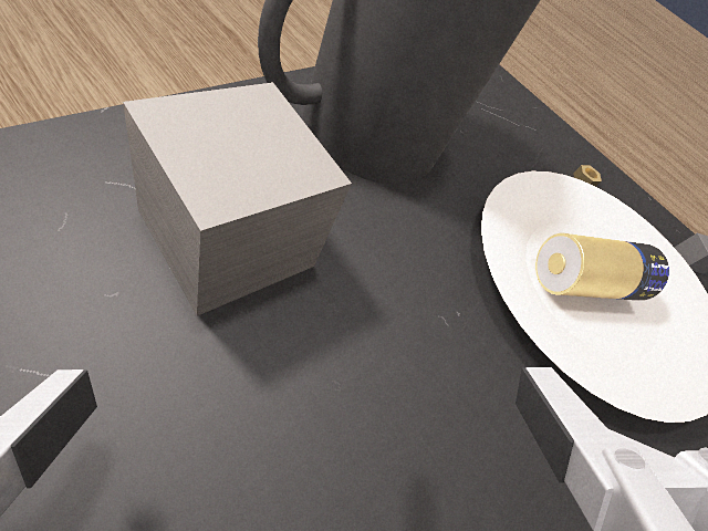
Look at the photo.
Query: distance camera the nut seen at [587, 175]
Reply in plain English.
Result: The camera is 30.8 centimetres from the nut seen at [587, 175].
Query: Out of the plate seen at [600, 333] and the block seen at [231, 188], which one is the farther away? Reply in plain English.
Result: The plate, I'd say.
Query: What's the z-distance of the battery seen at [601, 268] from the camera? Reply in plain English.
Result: 21.2 centimetres, roughly.
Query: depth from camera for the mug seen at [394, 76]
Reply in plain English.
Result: I'd say 19.2 centimetres.
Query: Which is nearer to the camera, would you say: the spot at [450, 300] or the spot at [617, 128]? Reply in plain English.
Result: That's the spot at [450, 300].
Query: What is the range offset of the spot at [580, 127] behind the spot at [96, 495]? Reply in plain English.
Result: About 168.5 centimetres.
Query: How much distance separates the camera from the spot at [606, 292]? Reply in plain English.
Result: The camera is 22.2 centimetres from the spot at [606, 292].
